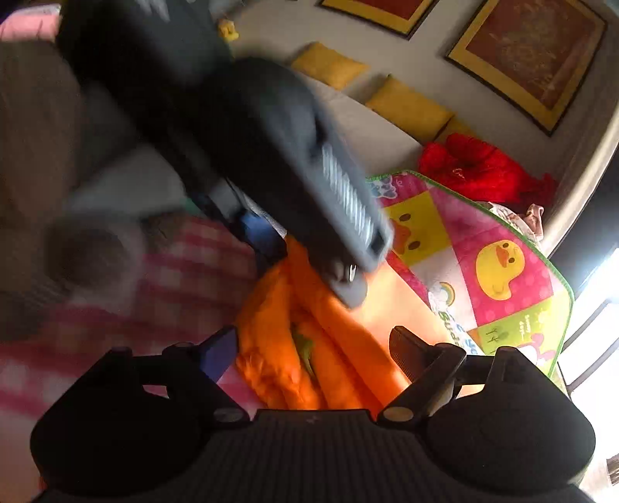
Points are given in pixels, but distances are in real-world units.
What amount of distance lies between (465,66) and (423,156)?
64.4cm

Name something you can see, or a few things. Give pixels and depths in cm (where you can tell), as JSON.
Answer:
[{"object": "orange garment", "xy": [310, 348]}, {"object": "mat", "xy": [522, 309], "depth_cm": 49.0}]

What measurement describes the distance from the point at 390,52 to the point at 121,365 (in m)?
1.72

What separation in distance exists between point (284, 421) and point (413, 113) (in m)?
1.44

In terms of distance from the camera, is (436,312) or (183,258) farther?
(436,312)

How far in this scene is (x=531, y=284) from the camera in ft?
1.57

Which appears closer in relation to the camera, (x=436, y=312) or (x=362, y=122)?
(x=436, y=312)

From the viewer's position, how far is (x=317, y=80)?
133.7cm

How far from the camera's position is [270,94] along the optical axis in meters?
0.06

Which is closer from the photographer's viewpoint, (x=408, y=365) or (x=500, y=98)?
(x=408, y=365)

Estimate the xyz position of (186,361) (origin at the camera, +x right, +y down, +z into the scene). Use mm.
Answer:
(-39, 30, 79)

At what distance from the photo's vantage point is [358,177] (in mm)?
84

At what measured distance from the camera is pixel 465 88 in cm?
110.1

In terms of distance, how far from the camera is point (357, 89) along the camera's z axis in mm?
1348

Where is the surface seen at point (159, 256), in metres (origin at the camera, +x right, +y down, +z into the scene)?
(-0.109, -0.005, 0.183)

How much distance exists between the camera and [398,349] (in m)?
0.12

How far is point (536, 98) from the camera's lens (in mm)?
913

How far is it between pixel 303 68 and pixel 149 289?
164.6 cm
